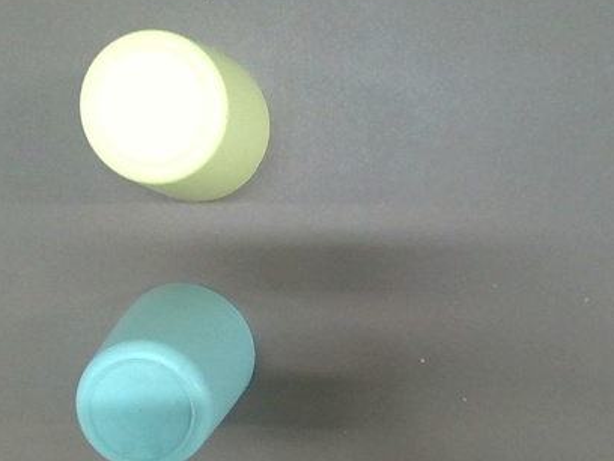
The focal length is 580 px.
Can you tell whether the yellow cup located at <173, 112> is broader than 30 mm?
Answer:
Yes
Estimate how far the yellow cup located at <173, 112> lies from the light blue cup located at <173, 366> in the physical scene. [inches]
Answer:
3.8 in
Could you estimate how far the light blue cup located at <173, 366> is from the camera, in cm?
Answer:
22.9 cm
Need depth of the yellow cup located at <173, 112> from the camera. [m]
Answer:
0.215 m
